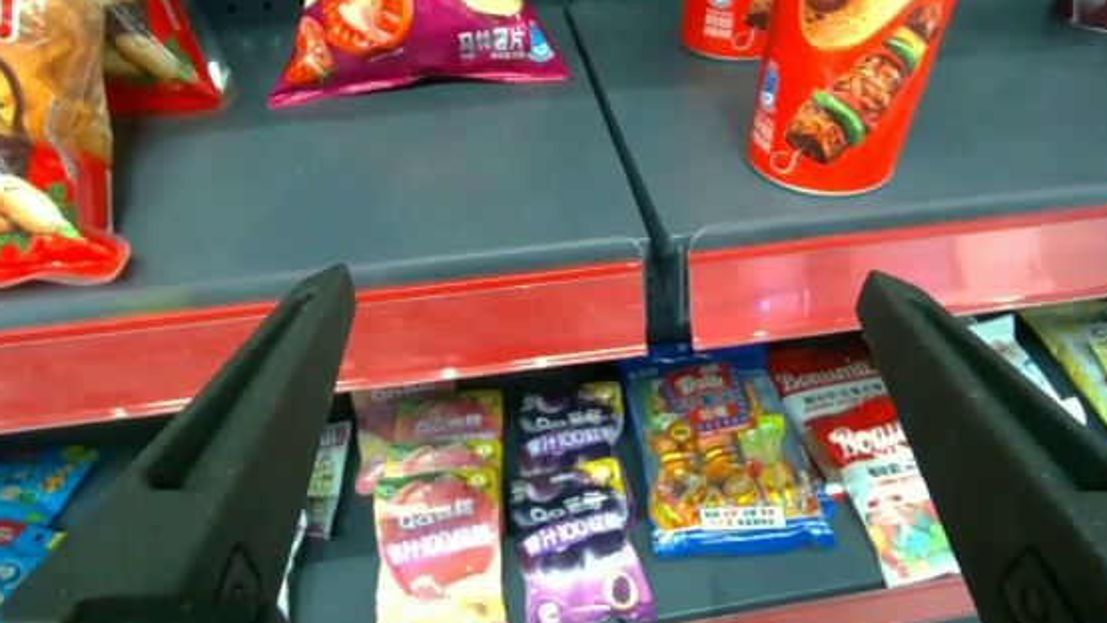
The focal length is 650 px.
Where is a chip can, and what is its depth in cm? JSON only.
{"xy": [862, 12], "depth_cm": 23.5}
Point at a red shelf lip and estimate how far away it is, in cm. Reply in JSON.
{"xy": [116, 368], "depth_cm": 24.8}
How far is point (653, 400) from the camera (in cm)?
67.5
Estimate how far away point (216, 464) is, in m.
0.080
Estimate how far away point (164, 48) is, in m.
0.354
